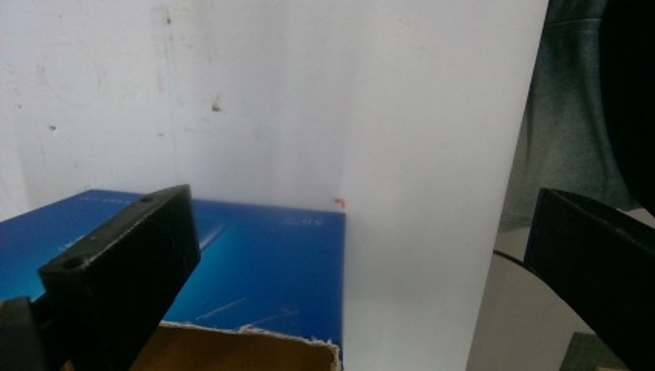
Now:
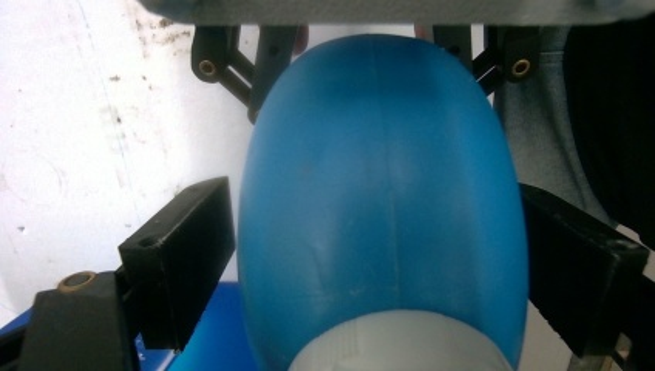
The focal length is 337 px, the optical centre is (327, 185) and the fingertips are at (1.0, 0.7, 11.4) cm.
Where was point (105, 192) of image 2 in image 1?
[143, 97]
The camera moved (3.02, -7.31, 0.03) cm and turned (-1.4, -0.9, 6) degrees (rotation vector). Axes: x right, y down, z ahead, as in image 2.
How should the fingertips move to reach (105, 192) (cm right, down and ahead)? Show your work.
Match in image 1: (143, 97)
Lens distortion: small
With the camera's turn undone = (143, 97) rotated by (1.4, 0.9, -6) degrees = (140, 108)
Shift in y = 108 - 192 = -84 px
Pixels from centre = 108 - 185 = -77 px
Depth = (focal length × move down - pixels from centre × move ahead) / shift = (337 × (-7.31) - (-77) × 0.03) / (-84) = (-2463.47 - (-2.31)) / (-84) = -2461.16 / (-84) = 29.3 cm
Right of the camera ≈ -19.5 cm
Down from the camera ≈ 0.6 cm
From the fingertips = (right, down, depth) - fingertips = (-19.5, 0.6, 29.3) - (1.0, 0.7, 11.4) = (-20.5, -0.1, 17.9) cm
Would the fingertips close on that exact spot? no
